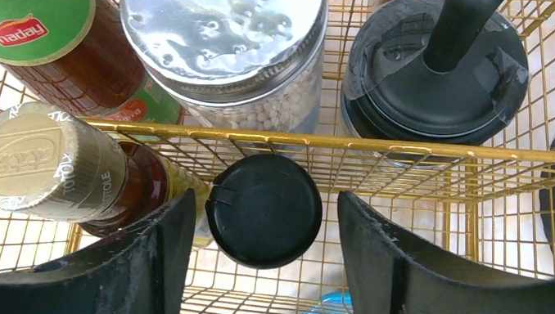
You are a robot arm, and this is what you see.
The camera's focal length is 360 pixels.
How far does the black pump bottle at [436, 73] lie from the point of view of this shot?
Answer: Around 11.9 cm
How far apart, point to point, are the black-capped bottle at [264, 195] and the green-labelled sauce bottle at [51, 24]?
Answer: Around 8.9 cm
Check whether the distance from the camera to the black-capped bottle at [264, 195] is below 30 cm. (Y/N)
Answer: Y
The silver-lidded jar at [223, 24] vs the point at [373, 39]: is the first one farther from the camera? (Y/N)
Answer: N
Work out which of the green-labelled sauce bottle at [51, 24] and the point at [462, 240] is closer to the camera.
Answer: The green-labelled sauce bottle at [51, 24]
What's the distance to the point at [258, 274] from the camera position?
Answer: Around 25.8 cm
Of the point at [276, 213] and the point at [141, 270], which lies nearer to the camera?
Answer: The point at [141, 270]
